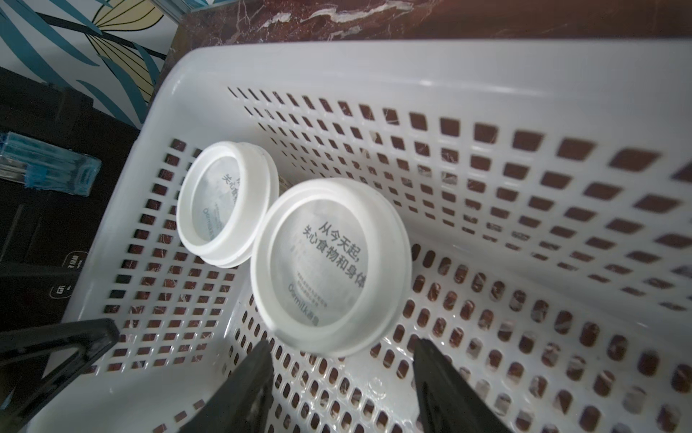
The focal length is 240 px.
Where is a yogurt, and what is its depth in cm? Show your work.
Location: (329, 262)
Edges: (250, 268), (411, 268)
Apparent size = 411 - 250 = 161 px
True size ~ 7.0 cm
Depth = focal length * true size / apparent size = 240 * 7.0 / 161 = 10.4 cm
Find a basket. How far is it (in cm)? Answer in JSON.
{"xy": [449, 68], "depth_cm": 6.7}
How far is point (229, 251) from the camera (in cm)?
13.1
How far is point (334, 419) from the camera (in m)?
0.161
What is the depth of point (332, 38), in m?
0.241
